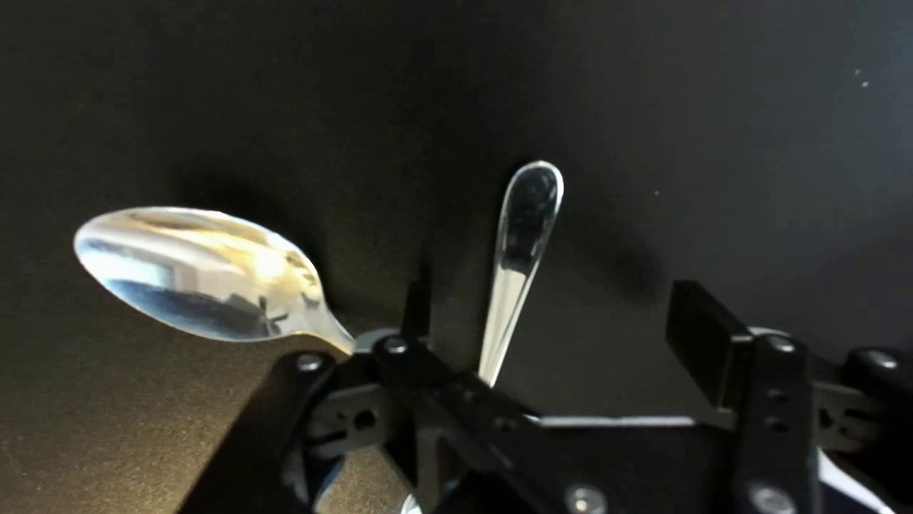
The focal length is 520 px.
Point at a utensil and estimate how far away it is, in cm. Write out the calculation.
Location: (531, 205)
Edge pixels: (483, 340), (546, 162)
Size in pixels = sqrt((546 - 483)^2 + (340 - 162)^2) = 189 px
True size ≈ 6.2 cm
Distance from the camera = focal length * true size / size in pixels = 520 * 6.2 / 189 = 17.1 cm
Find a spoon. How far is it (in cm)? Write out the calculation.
Location: (204, 270)
Edge pixels: (209, 337), (226, 214)
Size in pixels = sqrt((226 - 209)^2 + (337 - 214)^2) = 124 px
True size ≈ 3.5 cm
Distance from the camera = focal length * true size / size in pixels = 520 * 3.5 / 124 = 14.7 cm
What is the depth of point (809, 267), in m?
0.176
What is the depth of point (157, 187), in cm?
14.8
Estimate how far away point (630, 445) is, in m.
0.091
